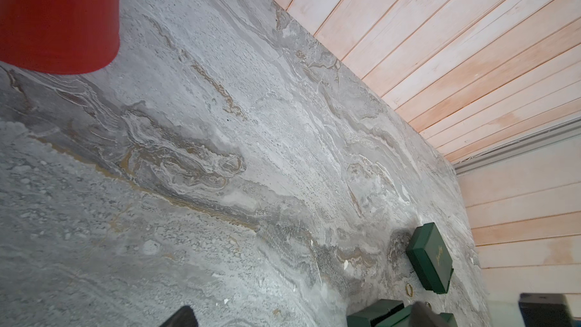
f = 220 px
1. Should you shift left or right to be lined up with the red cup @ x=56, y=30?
left
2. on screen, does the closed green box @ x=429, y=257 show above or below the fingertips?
above
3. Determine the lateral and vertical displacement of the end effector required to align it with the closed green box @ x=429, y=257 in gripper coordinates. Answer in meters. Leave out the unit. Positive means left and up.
(-0.210, -0.165)
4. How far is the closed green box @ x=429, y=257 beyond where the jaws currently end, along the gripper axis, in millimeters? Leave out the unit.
210
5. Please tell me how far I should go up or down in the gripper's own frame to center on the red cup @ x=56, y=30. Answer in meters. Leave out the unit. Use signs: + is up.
0.111
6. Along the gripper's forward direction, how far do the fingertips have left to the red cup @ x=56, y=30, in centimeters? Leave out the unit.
9.7
